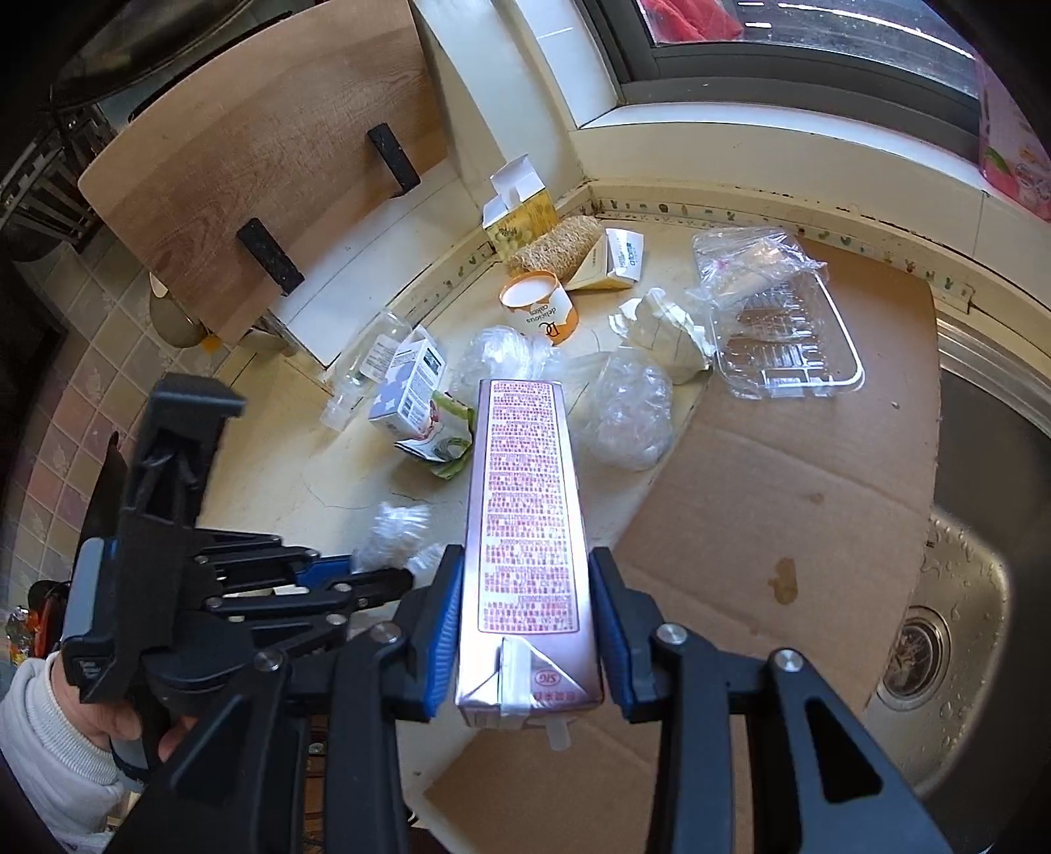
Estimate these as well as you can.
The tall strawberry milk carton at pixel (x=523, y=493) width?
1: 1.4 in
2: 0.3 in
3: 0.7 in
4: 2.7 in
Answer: 1
